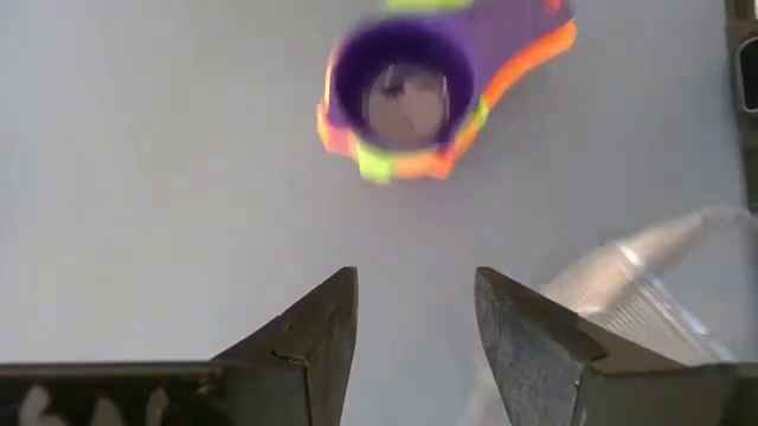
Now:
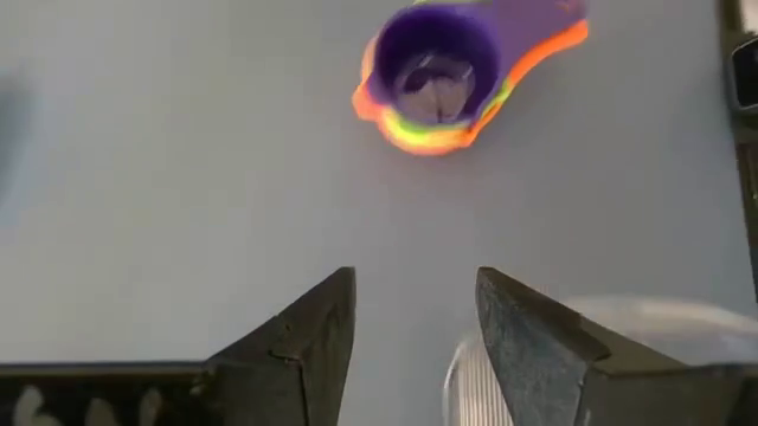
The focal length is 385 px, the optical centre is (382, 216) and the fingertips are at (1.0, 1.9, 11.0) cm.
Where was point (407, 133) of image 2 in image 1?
[376, 156]
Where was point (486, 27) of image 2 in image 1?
[457, 38]
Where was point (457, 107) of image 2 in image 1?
[433, 125]
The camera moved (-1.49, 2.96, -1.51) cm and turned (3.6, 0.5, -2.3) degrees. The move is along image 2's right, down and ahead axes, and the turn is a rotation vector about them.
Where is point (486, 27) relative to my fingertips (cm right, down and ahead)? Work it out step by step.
Match in image 1: (457, 38)
Lens distortion: small
With the camera's turn undone = (457, 38) rotated by (-3.6, -0.5, 2.3) degrees = (458, 70)
Shift in y = 70 - 27 = 43 px
Pixels from centre = 70 - 216 = -146 px
Depth = (focal length × move down - pixels from centre × move ahead) / shift = (385 × 2.96 - (-146) × (-1.51)) / 43 = (1139.6 - 220.46) / 43 = 919.14 / 43 = 21.4 cm
Right of the camera = (x - centre x) × depth / focal length = (486 - 382) × 21.4 / 385 = 5.8 cm
Down from the camera = (y - centre y) × depth / focal length = (27 - 216) × 21.4 / 385 = -10.5 cm
Offset = (right, down, depth) - fingertips = (5.8, -10.5, 21.4) - (1.0, 1.9, 11.0) = (4.8, -12.4, 10.4) cm
Would the fingertips close on that exact spot? no
